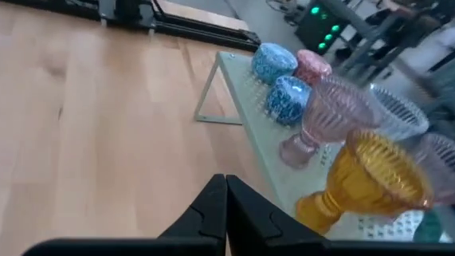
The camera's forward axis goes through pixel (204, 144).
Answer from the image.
Hey, could you tell me where the pink goblet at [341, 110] sits relative to the gripper camera? Give me x, y, z in inches, with the axes defined as x right, y down, z forward.

(4.8, -1.1, 8.9)

